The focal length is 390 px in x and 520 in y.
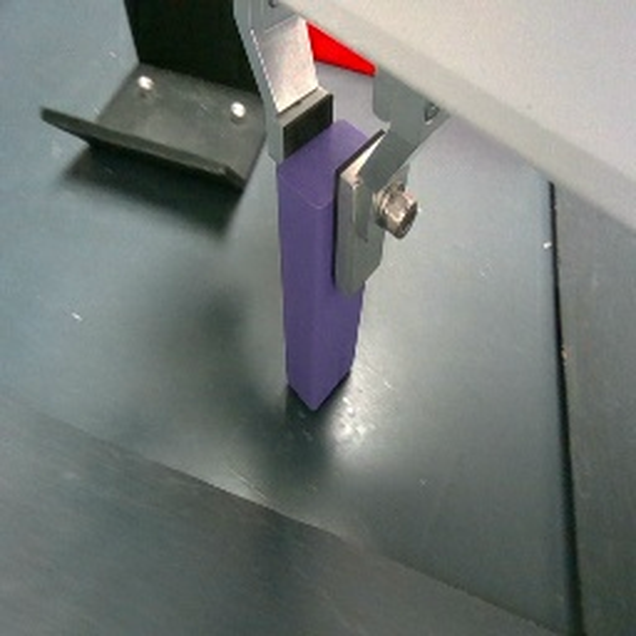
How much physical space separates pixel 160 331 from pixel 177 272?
32mm

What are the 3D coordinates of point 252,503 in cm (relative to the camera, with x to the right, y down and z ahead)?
(-2.6, 6.1, 16.8)

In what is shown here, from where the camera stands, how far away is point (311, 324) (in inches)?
6.70

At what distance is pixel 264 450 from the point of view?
190 millimetres

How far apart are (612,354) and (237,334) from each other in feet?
0.64

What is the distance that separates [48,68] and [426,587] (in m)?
0.39

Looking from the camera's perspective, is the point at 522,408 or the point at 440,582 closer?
the point at 440,582

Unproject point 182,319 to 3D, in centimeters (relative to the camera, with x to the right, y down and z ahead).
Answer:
(-7.3, 0.1, 21.9)

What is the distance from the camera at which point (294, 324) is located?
7.13 inches

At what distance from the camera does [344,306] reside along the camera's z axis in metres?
0.18

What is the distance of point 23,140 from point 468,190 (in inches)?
12.58

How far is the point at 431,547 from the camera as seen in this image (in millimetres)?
175

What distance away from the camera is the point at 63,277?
0.23 m

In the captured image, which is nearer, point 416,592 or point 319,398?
point 416,592

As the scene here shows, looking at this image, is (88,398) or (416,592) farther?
(88,398)

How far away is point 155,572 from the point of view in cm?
12.9

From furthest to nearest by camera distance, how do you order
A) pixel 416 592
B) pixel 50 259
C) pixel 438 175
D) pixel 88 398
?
pixel 438 175
pixel 50 259
pixel 88 398
pixel 416 592

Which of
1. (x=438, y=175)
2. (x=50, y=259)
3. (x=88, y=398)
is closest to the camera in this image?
(x=88, y=398)

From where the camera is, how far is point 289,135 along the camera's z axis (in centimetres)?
13.7

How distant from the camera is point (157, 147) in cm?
22.7

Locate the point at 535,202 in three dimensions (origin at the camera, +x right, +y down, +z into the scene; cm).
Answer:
(16.0, -6.2, 27.3)

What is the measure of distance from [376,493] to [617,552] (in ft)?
0.33

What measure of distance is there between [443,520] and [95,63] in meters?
0.36
